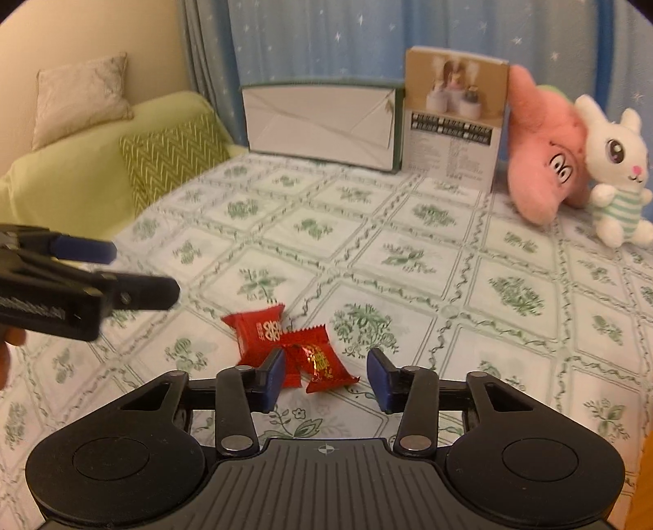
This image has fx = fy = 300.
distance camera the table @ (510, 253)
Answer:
25.8 cm
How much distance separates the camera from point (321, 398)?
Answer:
17.6 cm
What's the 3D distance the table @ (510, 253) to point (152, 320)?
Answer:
33.5 cm
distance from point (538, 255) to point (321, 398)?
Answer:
25.1 cm
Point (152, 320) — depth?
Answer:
23.0 cm
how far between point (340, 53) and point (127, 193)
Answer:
90.5 cm
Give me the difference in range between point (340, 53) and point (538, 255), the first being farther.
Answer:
40.4 cm
